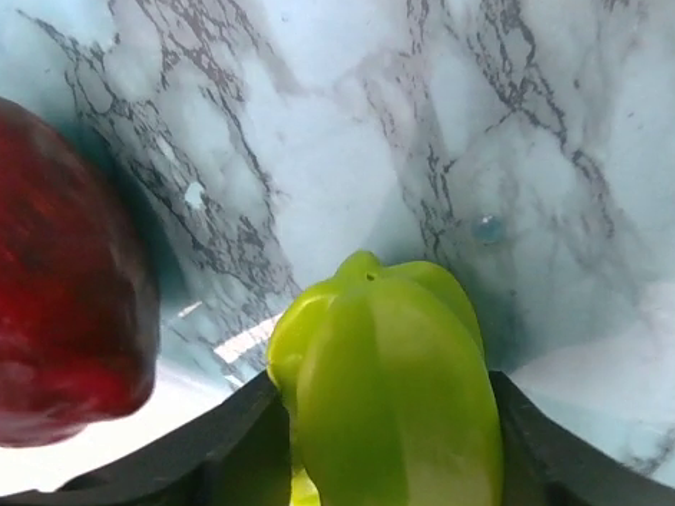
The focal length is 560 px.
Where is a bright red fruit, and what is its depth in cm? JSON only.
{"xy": [53, 287], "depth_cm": 11.7}
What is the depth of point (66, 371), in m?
0.125
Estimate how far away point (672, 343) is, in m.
0.137
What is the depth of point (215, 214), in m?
0.156
